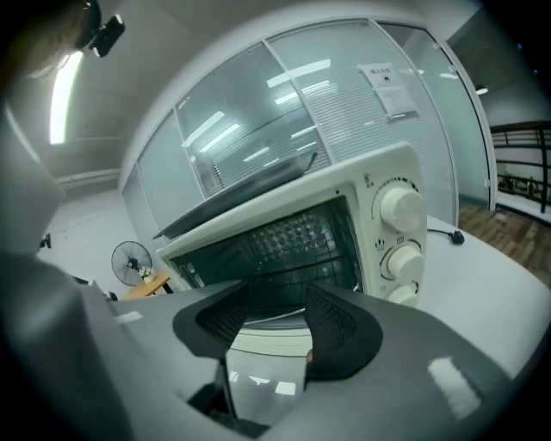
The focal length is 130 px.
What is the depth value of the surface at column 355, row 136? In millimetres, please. Around 680 millimetres.
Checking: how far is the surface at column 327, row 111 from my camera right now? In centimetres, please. Around 67.4 centimetres.
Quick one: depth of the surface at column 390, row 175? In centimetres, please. Around 8.4 centimetres.
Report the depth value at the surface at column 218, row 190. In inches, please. Around 41.2 inches.
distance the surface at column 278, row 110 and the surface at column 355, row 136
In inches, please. Around 21.7 inches.
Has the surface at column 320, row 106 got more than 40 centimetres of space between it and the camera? Yes.
